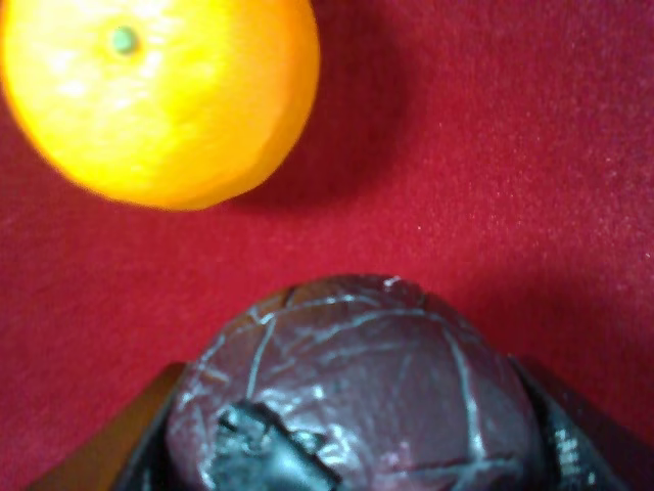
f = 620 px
the depth at the ball at (358, 389), in cm?
=> 7.8
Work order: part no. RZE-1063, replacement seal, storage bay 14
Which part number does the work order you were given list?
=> RZE-1063
Camera distance of the surface at (86, 39), in cm?
=> 13.0
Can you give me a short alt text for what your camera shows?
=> A bright orange citrus fruit on a red surface, with a dark, wrinkled, rounded object at the bottom edge.
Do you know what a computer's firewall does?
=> It monitors network traffic and blocks connections that its rules don't allow.
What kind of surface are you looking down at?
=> It's a plain deep red surface that looks like cloth or felt.
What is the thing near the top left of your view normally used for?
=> It looks like an orange or mandarin, which is normally eaten as a fruit or juiced.
please estimate depth for the orange at (158, 97)
Measure in cm.
=> 13.1
